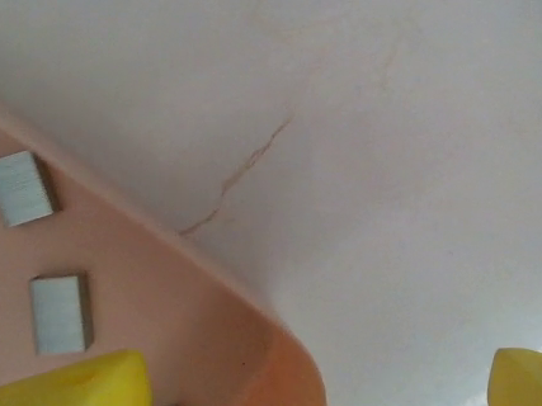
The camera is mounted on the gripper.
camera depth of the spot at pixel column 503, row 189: 13.9 cm
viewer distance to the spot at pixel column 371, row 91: 13.5 cm
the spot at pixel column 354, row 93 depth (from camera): 13.5 cm
